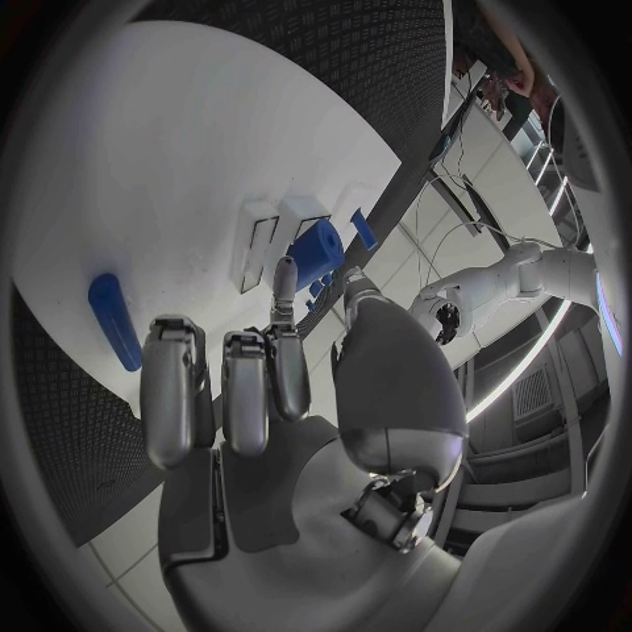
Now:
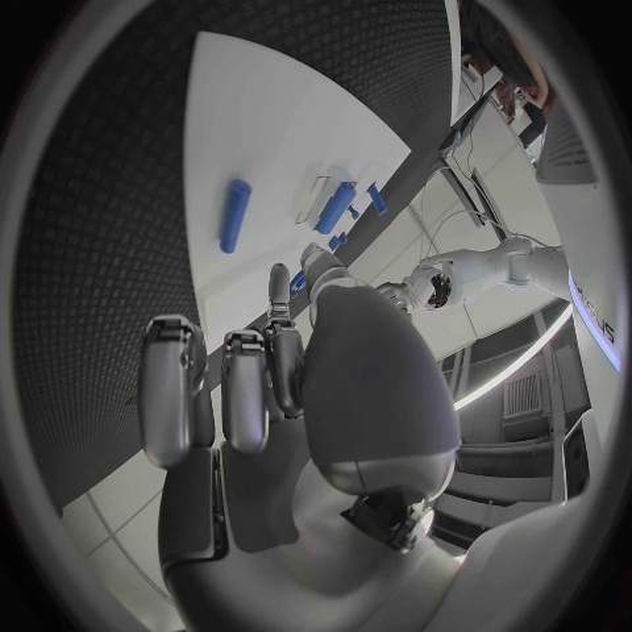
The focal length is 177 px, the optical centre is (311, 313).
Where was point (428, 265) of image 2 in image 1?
[430, 295]
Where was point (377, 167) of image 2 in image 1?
[360, 189]
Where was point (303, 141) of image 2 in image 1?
[211, 167]
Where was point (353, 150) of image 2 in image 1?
[320, 167]
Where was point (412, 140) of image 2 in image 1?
[403, 150]
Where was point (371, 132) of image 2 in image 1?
[346, 136]
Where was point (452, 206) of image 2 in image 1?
[443, 218]
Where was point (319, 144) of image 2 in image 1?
[248, 165]
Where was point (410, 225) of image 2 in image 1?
[402, 245]
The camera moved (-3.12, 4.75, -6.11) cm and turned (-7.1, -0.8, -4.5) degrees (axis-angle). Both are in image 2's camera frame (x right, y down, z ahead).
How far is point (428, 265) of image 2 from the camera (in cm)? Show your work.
Match in image 1: (430, 295)
Lens distortion: too large to triangulate
Estimated depth ≈ 35.6 cm
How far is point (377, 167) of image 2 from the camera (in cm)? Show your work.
Match in image 1: (360, 189)
Lens distortion: too large to triangulate
Estimated depth ≈ 23.4 cm
